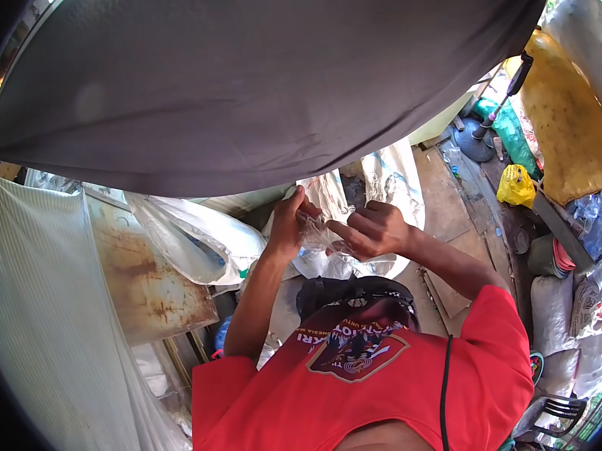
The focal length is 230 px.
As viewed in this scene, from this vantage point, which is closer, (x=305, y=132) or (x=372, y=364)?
(x=372, y=364)

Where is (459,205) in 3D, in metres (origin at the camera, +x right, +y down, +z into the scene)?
(1.092, -0.124, 1.320)

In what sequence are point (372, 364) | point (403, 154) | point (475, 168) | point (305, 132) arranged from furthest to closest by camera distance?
point (475, 168), point (403, 154), point (305, 132), point (372, 364)

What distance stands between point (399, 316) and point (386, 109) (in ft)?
2.202

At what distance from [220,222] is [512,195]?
1934mm

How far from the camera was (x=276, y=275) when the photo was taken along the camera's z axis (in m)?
0.392

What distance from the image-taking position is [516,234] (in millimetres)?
1129

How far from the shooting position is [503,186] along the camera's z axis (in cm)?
119.8

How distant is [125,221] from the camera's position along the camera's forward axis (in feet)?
2.900

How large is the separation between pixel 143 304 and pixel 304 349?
32.21 inches

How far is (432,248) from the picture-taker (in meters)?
0.336

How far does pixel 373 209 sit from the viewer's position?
33.0 centimetres

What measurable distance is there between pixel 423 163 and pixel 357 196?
596 mm

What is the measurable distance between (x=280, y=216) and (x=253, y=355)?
29.1 centimetres

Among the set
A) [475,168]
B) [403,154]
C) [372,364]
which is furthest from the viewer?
[475,168]

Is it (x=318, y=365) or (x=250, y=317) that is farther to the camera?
(x=250, y=317)

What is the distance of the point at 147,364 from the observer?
2.602 ft

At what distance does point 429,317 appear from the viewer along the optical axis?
1311mm

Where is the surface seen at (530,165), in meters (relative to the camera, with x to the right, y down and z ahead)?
(1.751, -0.424, 1.055)

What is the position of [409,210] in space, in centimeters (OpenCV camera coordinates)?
(56.5, -7.3, 111.7)

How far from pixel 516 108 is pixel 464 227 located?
3.660ft

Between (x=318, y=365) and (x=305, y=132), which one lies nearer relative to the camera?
(x=318, y=365)

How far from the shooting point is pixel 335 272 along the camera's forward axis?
126.4cm
